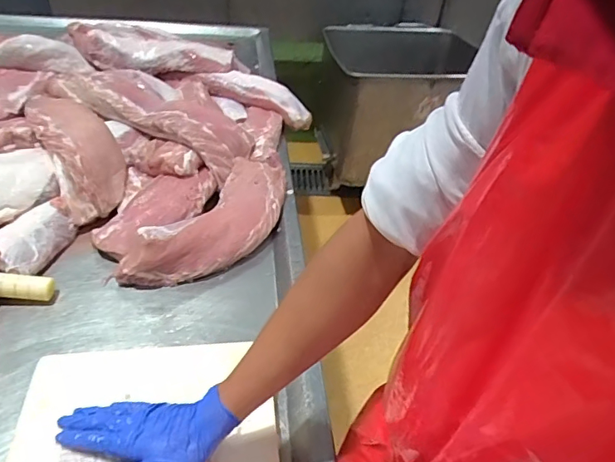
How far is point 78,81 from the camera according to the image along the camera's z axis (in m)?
0.998

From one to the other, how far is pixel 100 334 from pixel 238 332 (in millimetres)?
202

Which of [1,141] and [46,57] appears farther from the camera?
[46,57]

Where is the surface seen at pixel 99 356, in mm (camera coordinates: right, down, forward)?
(-285, 172, 657)

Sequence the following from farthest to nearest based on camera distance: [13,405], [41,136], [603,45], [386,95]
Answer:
[386,95], [41,136], [13,405], [603,45]

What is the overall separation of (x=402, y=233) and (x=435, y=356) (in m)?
0.111

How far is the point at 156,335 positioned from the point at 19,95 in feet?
2.193

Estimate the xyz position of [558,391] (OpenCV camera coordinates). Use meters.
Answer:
(0.110, 0.071, 0.224)

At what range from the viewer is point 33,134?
2.914 ft

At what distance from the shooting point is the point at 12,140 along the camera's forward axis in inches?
35.43

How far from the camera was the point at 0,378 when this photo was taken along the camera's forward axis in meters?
0.632

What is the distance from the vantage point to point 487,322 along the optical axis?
27.6cm

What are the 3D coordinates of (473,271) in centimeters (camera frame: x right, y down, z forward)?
(9.2, 2.2, 28.1)

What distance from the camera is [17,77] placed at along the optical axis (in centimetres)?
106.8

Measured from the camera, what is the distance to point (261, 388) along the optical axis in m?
0.480

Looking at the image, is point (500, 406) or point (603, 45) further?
point (500, 406)

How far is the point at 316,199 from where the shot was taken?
230.0cm

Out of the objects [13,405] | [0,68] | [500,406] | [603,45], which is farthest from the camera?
[0,68]

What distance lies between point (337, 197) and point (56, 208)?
1.575 m

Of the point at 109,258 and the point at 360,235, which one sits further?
the point at 109,258

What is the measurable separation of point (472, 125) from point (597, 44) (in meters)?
0.176

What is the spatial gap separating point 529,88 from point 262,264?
2.063 ft

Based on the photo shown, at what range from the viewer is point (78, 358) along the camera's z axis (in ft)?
2.121
